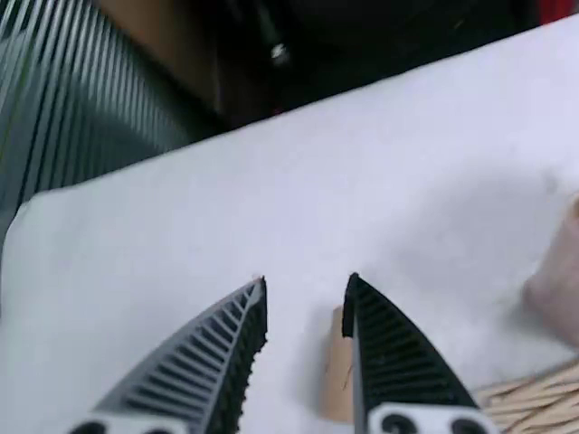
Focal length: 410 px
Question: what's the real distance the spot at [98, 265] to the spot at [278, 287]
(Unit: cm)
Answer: approximately 23.7 centimetres

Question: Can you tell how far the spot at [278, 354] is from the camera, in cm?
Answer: approximately 37.9 centimetres

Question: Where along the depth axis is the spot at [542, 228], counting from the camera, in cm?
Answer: approximately 35.7 centimetres

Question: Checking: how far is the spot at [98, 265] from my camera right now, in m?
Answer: approximately 0.500 metres

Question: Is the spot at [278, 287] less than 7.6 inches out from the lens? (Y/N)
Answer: N

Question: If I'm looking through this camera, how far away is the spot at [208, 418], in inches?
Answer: approximately 3.2 inches

